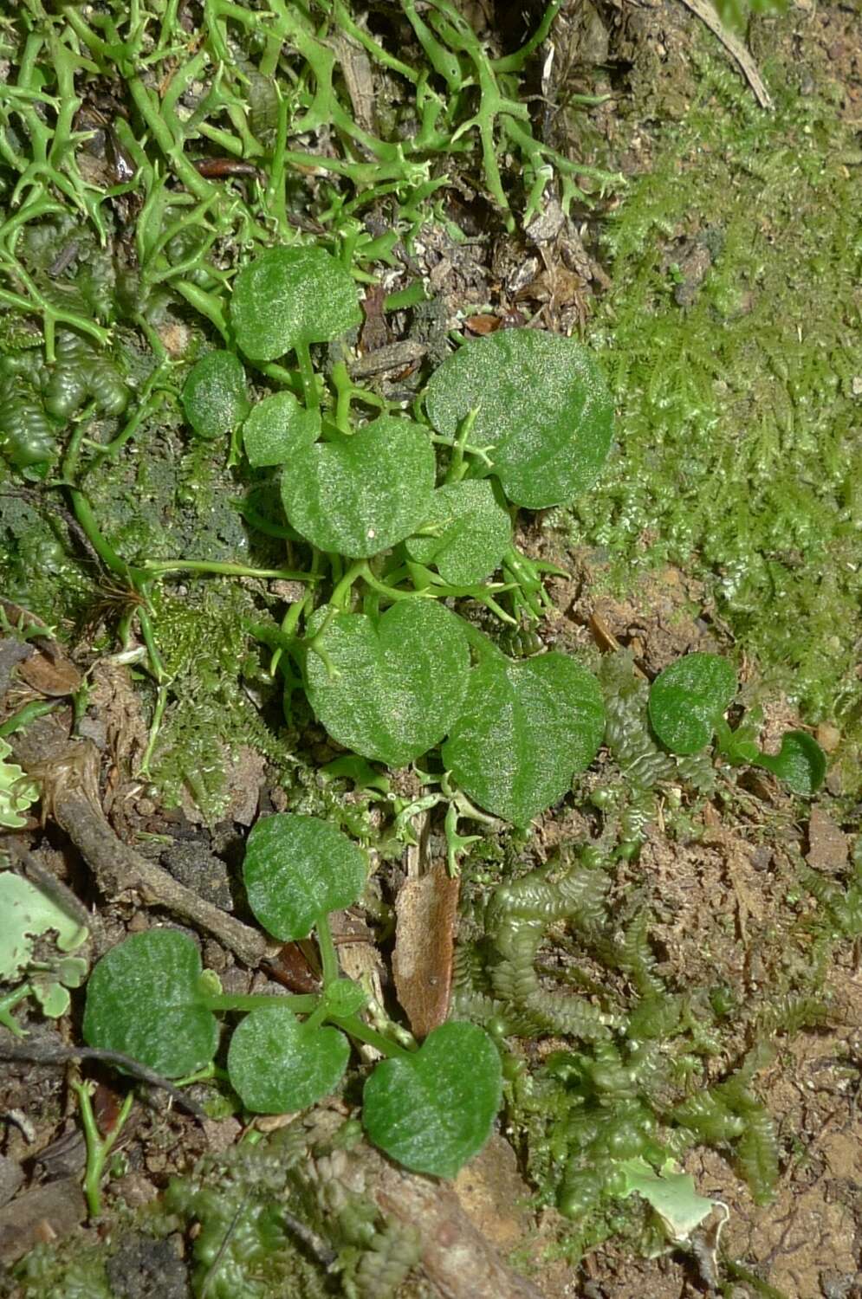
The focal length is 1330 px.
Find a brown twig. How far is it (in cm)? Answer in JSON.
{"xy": [108, 849], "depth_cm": 12.7}
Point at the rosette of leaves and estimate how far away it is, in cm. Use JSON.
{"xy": [294, 1028], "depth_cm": 12.4}
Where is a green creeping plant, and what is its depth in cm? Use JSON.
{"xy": [420, 535], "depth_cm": 13.1}
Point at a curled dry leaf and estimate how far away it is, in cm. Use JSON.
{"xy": [425, 947], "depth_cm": 13.1}
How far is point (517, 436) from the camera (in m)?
0.134
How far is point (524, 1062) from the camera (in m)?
0.128
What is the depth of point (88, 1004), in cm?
12.3
